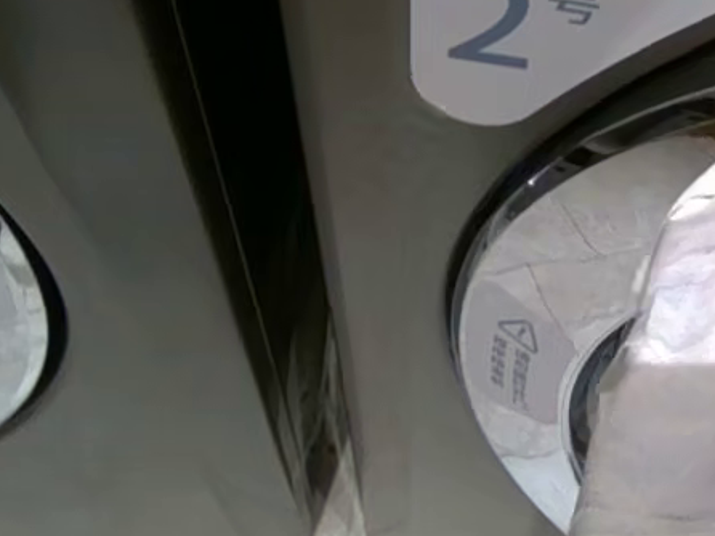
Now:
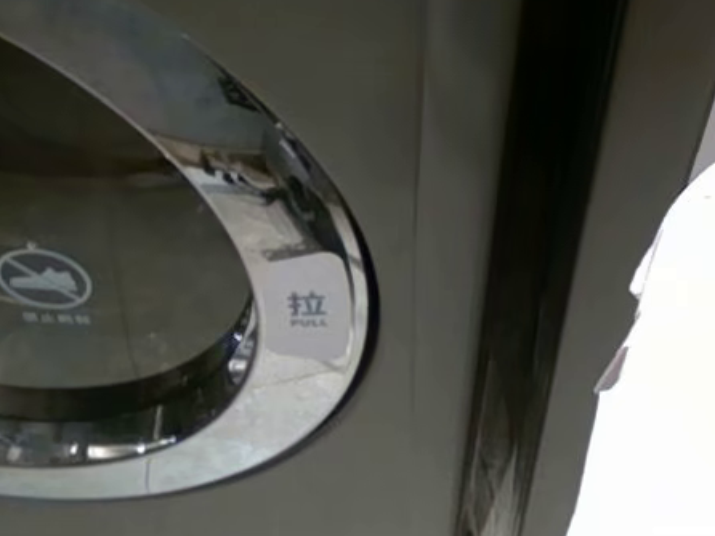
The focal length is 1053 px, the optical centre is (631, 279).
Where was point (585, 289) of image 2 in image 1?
[327, 213]
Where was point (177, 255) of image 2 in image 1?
out of view
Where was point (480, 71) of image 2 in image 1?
out of view
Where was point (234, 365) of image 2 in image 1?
out of view
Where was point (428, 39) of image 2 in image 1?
out of view
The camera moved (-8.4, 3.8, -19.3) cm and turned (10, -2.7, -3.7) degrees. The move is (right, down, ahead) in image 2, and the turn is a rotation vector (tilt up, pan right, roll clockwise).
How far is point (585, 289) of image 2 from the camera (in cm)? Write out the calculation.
Match in image 1: (327, 213)
Lens distortion: small
Without the rotation = (327, 213) rotated by (-10, 2.7, 3.7) degrees = (378, 379)
Parallax in x = 378 − 585 = -207 px
Pixels from centre = 378 − 631 = -253 px
Depth = (focal length × move right − pixels from centre × move ahead) ÷ parallax = (1053 × (-8.4) − (-253) × (-19.3)) ÷ (-207) = (-8845.2 − 4882.9) ÷ (-207) = -13728.1 ÷ (-207) = 66.3 cm
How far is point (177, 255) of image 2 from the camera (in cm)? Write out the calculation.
Match in image 1: out of view, so can't triangulate
Depth ≈ 63.6 cm
